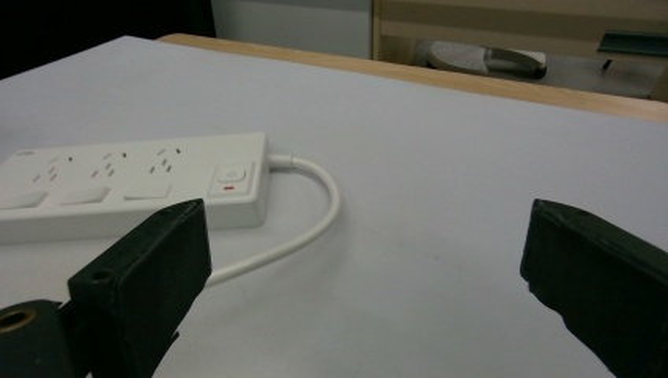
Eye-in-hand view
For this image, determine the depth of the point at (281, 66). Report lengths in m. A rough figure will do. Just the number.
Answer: 0.46
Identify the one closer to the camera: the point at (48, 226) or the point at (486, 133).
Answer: point at (48, 226)
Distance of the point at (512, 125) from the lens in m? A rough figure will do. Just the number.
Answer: 0.32
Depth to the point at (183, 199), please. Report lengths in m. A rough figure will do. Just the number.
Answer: 0.23
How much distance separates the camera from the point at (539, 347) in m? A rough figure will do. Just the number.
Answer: 0.17
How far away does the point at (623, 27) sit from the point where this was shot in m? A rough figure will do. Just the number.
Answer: 1.09
